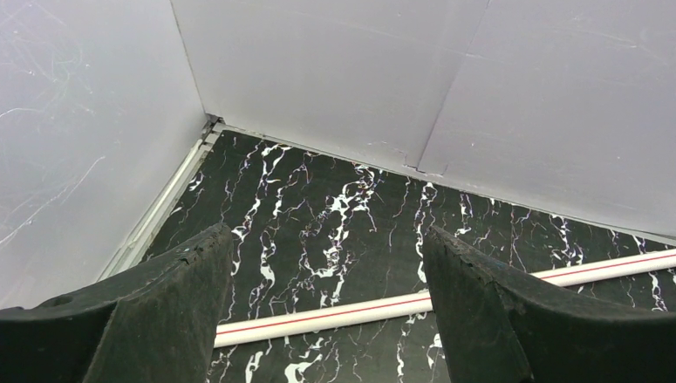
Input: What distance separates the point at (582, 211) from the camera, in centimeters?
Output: 60.9cm
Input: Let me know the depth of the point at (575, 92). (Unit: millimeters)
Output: 463mm
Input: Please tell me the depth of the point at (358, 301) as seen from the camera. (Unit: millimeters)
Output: 508mm
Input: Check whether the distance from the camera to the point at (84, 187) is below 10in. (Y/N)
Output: N
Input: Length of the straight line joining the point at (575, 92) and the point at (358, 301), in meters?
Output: 0.381m
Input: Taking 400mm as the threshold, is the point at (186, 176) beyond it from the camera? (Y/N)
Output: Y
